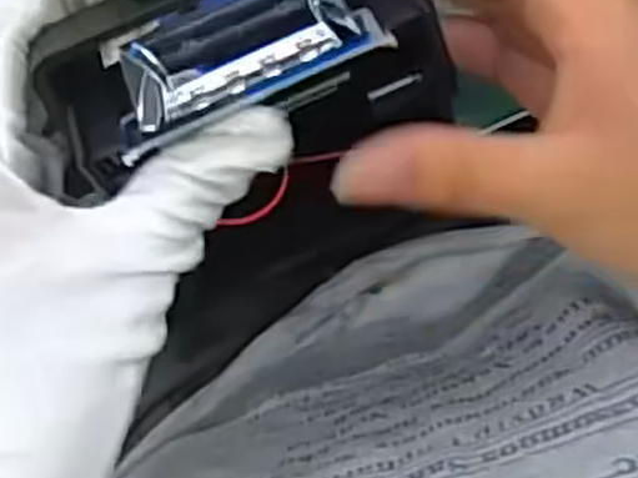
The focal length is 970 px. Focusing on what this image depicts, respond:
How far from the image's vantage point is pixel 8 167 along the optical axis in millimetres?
213

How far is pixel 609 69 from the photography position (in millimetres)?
219

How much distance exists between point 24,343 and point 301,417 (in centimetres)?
15.2

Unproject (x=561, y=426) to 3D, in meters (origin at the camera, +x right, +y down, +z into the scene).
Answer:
(0.059, 0.046, 0.254)

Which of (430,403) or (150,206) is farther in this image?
(430,403)

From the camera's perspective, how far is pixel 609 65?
0.22 metres

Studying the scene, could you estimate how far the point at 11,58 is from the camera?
21.5 cm

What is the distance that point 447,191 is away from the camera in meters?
0.22

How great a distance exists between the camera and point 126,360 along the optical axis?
226mm

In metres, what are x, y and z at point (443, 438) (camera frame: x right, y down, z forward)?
(0.033, 0.053, 0.272)

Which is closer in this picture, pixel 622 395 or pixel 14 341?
pixel 14 341

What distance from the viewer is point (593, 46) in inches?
8.62

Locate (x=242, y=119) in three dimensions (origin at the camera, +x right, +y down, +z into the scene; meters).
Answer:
(-0.017, -0.027, 0.216)

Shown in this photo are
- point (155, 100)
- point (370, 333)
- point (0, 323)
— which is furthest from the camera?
point (370, 333)

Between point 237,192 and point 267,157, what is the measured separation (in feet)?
0.05

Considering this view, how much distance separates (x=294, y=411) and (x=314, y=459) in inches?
2.66

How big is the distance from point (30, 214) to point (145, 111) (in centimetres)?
3.8

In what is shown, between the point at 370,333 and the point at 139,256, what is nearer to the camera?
the point at 139,256

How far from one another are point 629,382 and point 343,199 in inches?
3.79

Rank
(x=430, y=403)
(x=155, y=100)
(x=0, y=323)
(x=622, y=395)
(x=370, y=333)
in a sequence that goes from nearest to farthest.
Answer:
(x=0, y=323) < (x=155, y=100) < (x=622, y=395) < (x=430, y=403) < (x=370, y=333)

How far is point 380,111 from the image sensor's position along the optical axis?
9.78 inches

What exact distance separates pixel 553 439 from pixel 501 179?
6.9cm

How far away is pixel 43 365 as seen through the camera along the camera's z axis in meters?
0.22
